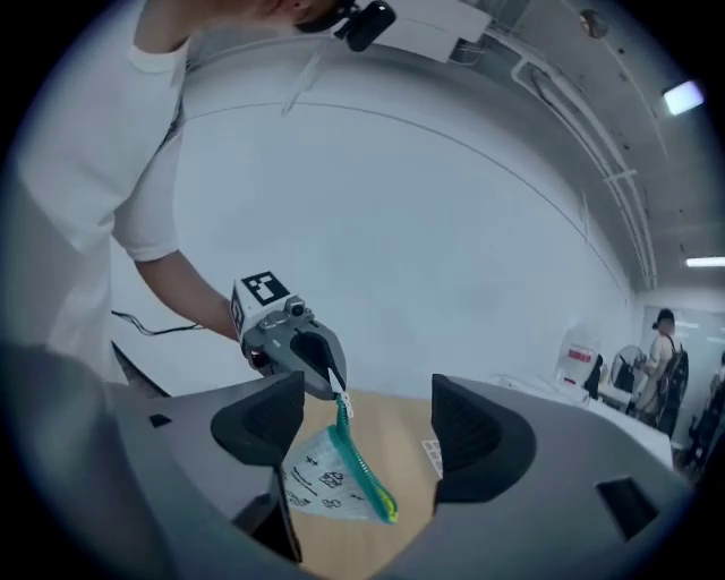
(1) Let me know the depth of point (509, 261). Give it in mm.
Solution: Roughly 807 millimetres
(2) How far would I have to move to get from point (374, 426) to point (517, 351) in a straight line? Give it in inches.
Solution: Roughly 39.6 inches
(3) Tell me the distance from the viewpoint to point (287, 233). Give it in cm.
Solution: Roughly 72.3 centimetres
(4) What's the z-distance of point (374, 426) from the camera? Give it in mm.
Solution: Roughly 443 millimetres
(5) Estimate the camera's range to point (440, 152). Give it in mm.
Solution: Roughly 759 millimetres
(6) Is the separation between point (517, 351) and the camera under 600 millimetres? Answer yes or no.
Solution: No
